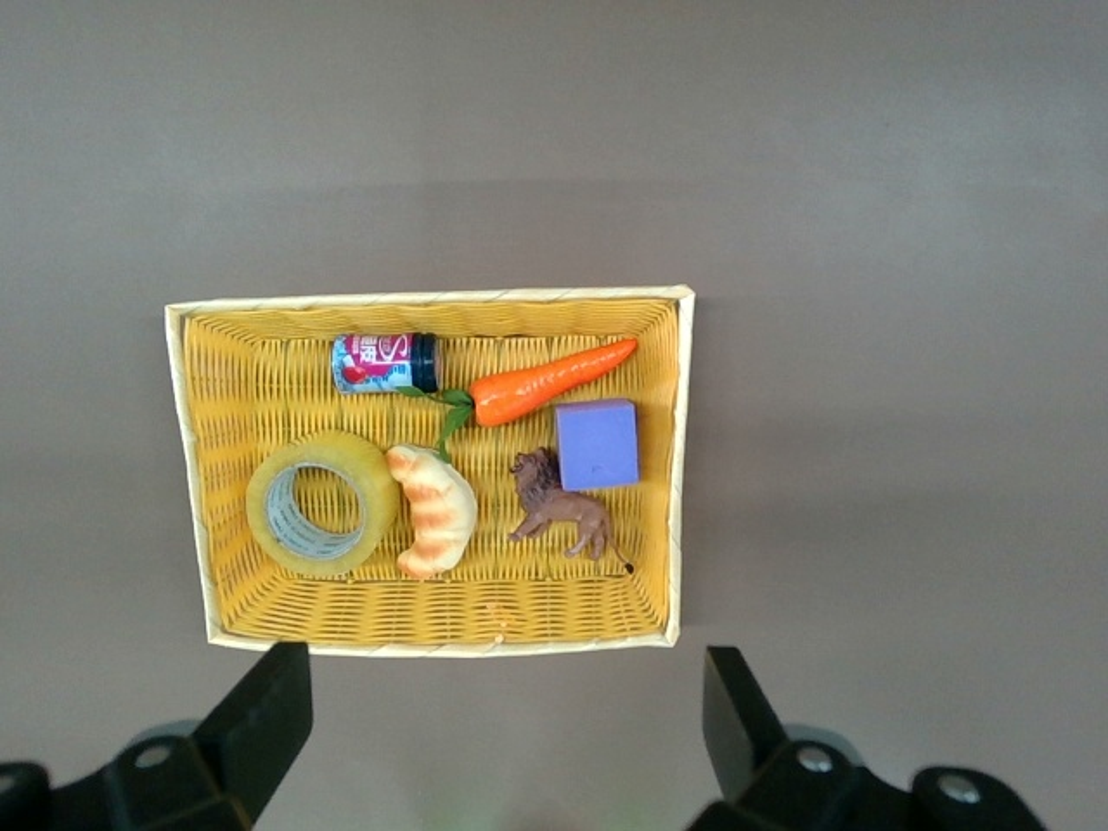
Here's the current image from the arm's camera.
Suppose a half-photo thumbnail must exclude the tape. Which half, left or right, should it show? right
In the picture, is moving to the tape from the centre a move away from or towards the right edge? away from
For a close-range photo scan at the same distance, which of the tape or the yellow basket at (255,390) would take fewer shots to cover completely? the tape
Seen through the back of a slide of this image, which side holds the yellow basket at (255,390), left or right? right
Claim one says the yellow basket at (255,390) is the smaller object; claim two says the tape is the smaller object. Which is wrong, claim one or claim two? claim one
